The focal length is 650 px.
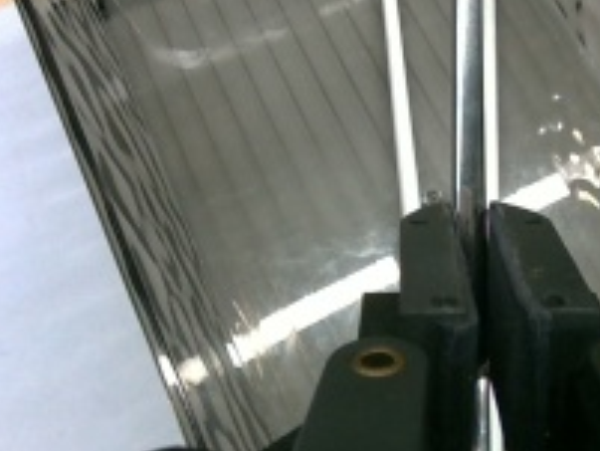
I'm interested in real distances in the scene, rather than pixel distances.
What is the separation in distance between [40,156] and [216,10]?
0.078m

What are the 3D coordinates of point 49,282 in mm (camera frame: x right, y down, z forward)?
(-76, 17, 218)

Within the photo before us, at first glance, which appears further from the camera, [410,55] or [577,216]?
[410,55]

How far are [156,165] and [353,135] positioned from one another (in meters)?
0.063

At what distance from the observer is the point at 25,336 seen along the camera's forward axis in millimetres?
214

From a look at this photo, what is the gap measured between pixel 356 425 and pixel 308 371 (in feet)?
0.455

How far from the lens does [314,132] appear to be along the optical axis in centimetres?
21.9

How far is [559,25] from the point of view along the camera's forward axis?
0.714 feet

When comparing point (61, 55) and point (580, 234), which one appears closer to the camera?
point (61, 55)

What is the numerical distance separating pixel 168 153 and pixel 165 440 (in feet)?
0.294

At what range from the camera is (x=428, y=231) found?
93 millimetres

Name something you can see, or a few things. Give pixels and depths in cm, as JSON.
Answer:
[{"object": "thin metal chopstick", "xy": [467, 46], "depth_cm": 9.2}]

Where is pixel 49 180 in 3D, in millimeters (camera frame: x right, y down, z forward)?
(-80, -15, 229)

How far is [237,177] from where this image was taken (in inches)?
8.59

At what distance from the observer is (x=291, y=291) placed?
8.03 inches

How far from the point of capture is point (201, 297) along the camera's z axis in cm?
18.6

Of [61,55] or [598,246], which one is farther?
[598,246]

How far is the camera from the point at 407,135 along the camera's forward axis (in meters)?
0.212
